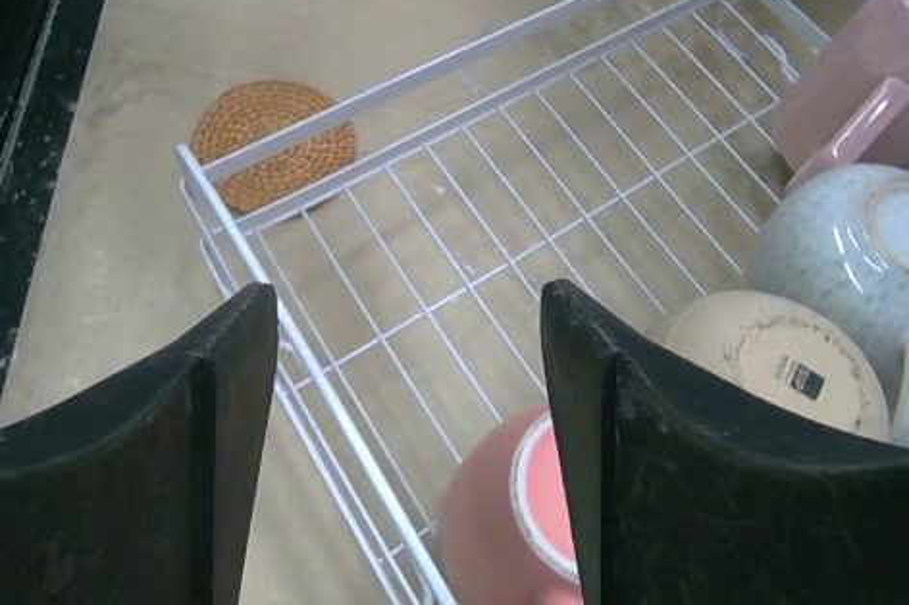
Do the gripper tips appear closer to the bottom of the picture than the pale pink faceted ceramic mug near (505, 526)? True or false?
false
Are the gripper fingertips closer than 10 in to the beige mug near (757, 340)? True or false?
true
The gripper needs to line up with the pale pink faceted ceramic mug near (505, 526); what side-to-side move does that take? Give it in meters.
right 0.030 m
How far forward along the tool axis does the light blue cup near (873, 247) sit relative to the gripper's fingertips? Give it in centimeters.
10.3 cm
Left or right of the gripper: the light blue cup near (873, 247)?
right
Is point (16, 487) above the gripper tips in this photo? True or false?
false
